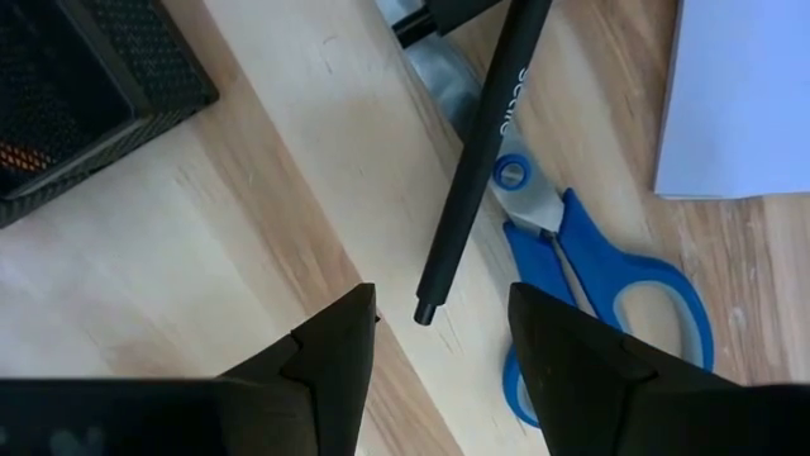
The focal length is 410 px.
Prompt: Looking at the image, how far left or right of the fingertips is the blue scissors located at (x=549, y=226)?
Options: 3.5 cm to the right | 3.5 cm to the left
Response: 3.5 cm to the right

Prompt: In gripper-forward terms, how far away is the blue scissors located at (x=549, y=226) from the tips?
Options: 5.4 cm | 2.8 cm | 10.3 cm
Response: 2.8 cm

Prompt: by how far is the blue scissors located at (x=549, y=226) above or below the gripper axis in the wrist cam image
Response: 1.2 cm up

